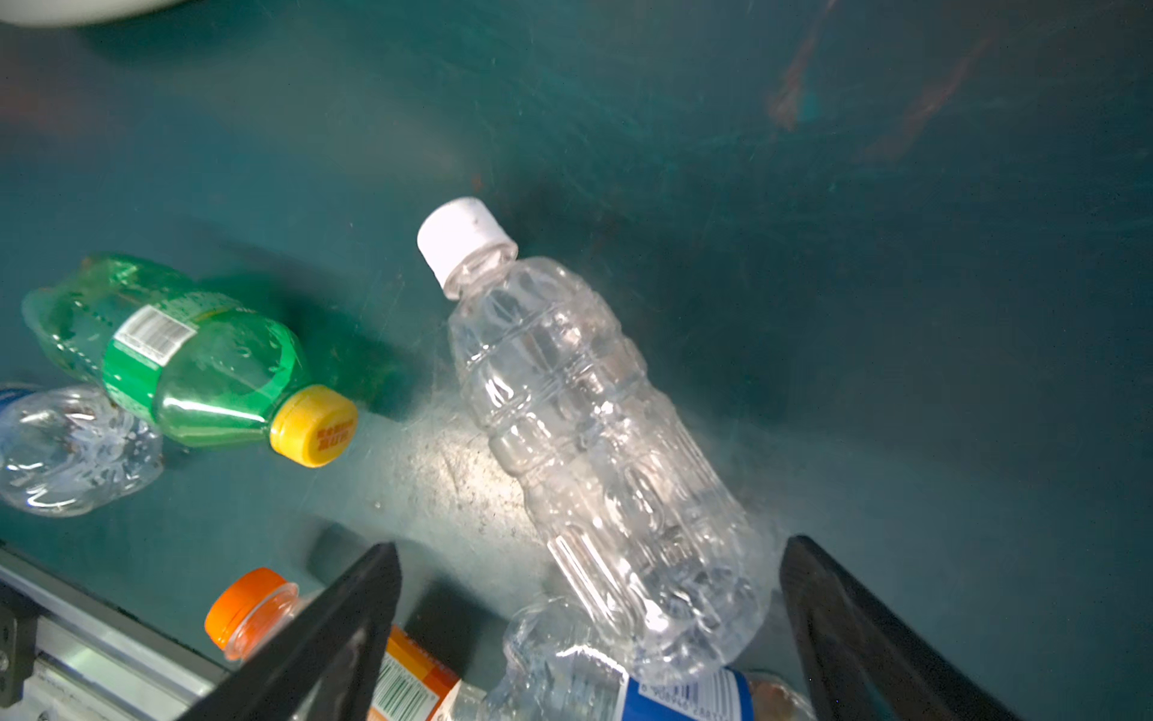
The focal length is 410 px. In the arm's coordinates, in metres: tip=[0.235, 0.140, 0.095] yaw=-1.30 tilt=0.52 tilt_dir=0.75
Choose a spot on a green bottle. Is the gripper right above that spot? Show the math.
Green bottle: at (190, 358)
Going straight down, the gripper lands at: (598, 510)
Gap right in the image ≈ -0.171 m
Gap up in the image ≈ 0.040 m
Image right, in the arm's axes = (cos(yaw), sin(yaw)) = (cos(-1.30), sin(-1.30)) = (0.267, -0.964)
Image up, in the arm's axes = (-sin(yaw), cos(yaw)) = (0.964, 0.267)
Move = gap right * image right + gap up * image up = -0.171 * (0.267, -0.964) + 0.040 * (0.964, 0.267) = (-0.007, 0.176) m
Target = tip + move = (0.235, 0.140) + (-0.007, 0.176) = (0.228, 0.316) m
Length of the move = sqrt((-0.007)^2 + 0.176^2) = 0.176 m
Lined up (within 0.02 m)? 0.176 >= 0.02, so no
